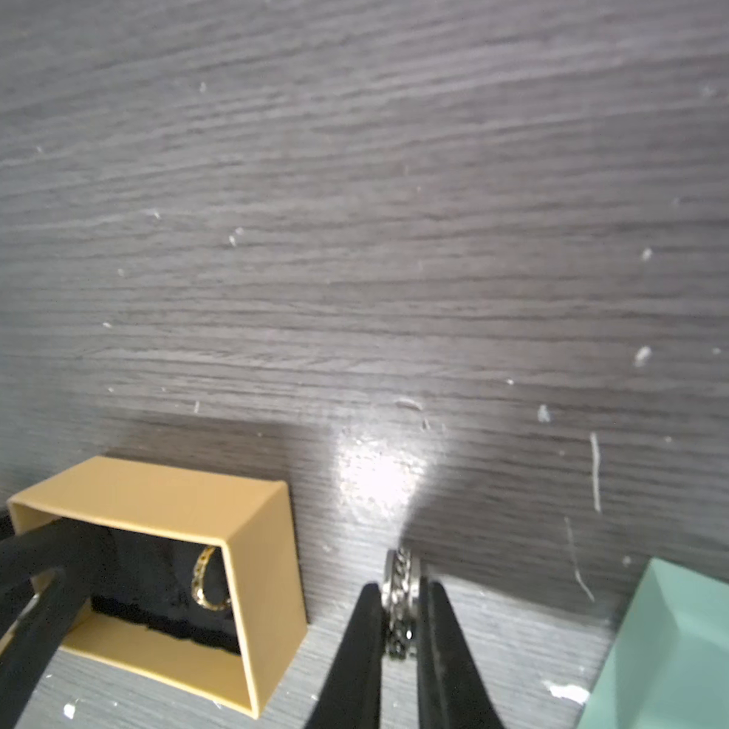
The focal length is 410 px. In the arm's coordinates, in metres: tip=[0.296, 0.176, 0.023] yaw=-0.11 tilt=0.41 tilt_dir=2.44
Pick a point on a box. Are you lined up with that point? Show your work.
Box: pixel (150, 491)
Spot straight below the gripper: (430, 565)
Gap right in the image ~ -0.078 m
Gap up in the image ~ 0.013 m
Image right, in the arm's axes = (cos(yaw), sin(yaw)) = (cos(-0.11), sin(-0.11)) = (0.994, -0.110)
Image up, in the arm's axes = (-sin(yaw), cos(yaw)) = (0.110, 0.994)
Move = gap right * image right + gap up * image up = -0.078 * (0.994, -0.110) + 0.013 * (0.110, 0.994) = (-0.076, 0.022) m
Target = tip + move = (0.296, 0.176) + (-0.076, 0.022) = (0.220, 0.198) m
Distance to move = sqrt((-0.076)**2 + 0.022**2) = 0.079 m
Lined up (within 0.02 m)? 0.079 >= 0.02, so no
